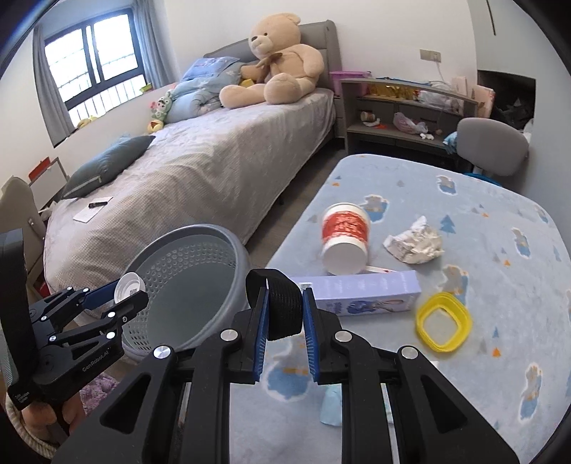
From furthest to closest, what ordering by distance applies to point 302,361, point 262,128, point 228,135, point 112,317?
point 262,128 → point 228,135 → point 302,361 → point 112,317

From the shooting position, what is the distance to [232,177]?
0.75 meters

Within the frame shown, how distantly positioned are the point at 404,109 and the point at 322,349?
5.249ft

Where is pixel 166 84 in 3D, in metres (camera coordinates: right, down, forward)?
(-1.302, -1.679, 1.665)

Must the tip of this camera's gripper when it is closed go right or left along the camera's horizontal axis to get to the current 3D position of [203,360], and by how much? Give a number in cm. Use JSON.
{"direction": "left", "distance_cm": 2.9}

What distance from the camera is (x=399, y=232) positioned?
1.067 feet

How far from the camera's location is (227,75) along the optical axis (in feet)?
4.28

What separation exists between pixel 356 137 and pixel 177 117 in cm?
139.0

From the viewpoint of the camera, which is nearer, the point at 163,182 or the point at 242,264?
the point at 242,264

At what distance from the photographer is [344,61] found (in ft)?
4.41

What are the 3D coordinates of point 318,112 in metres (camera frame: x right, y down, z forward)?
(0.201, -0.784, 1.192)

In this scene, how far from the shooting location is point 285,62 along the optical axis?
1.16 metres

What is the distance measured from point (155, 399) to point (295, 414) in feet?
0.62

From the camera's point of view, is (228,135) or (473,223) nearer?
(473,223)

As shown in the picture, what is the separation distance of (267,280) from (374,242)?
242mm

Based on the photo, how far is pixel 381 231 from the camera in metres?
0.33

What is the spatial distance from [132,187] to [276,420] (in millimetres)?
645

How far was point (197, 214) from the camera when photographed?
0.66 metres

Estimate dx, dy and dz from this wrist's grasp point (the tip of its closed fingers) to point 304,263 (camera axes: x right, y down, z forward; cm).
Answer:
(2.6, -0.2, 18.6)

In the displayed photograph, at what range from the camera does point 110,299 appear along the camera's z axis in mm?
168

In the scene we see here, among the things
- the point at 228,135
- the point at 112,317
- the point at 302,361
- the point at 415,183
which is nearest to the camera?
the point at 112,317

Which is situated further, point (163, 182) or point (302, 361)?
point (163, 182)

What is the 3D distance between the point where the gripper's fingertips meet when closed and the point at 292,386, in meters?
0.14

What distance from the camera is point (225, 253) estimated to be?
386 millimetres

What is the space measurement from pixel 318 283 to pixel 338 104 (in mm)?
1523

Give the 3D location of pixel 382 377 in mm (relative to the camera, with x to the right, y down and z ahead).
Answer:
(35, 51, 63)

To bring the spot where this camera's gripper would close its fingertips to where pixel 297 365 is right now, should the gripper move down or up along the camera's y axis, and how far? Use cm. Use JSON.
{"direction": "down", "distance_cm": 10.2}
